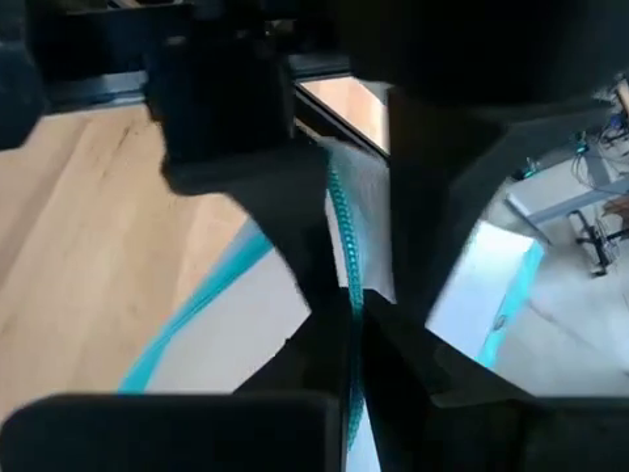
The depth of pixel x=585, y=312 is one hundred twenty-five inches.
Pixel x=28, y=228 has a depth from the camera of eight inches.
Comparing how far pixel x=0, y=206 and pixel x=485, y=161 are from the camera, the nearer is pixel x=485, y=161.
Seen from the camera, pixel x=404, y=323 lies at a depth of three inches.
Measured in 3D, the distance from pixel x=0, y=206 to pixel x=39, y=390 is four inches.
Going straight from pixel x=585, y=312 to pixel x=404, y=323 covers one hundred forty-seven inches.
